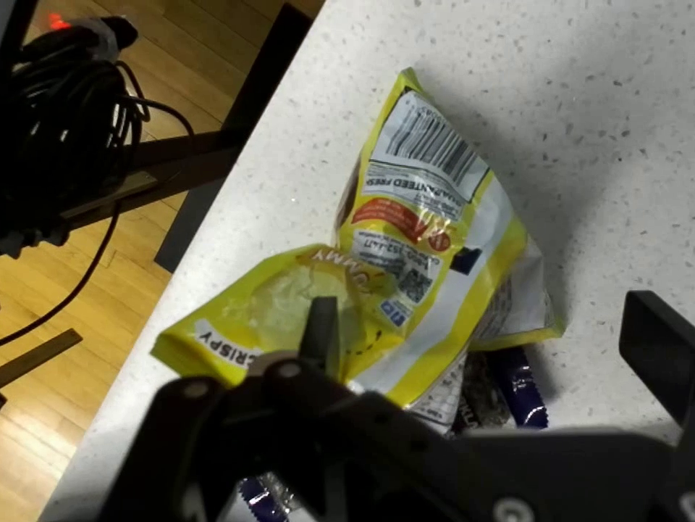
| far object the dark wrapped packet at pixel (x=520, y=388) vs the surface at (x=502, y=233) | the dark wrapped packet at pixel (x=520, y=388) |
| 3D distance between the surface at (x=111, y=304) and the surface at (x=301, y=299) | 130.7 cm |
| distance between the surface at (x=33, y=257) and the dark wrapped packet at pixel (x=520, y=388) | 140.8 cm |
| depth of the surface at (x=181, y=100) | 114.9 cm |
| 3D dist the surface at (x=502, y=233) to the surface at (x=181, y=100) | 110.8 cm |
| distance from camera to the surface at (x=630, y=100) | 20.0 cm |
| 3D dist the surface at (x=639, y=179) to the surface at (x=630, y=100) | 3.2 cm |
| camera range gap the surface at (x=33, y=257) over the surface at (x=639, y=179) | 114.6 cm |
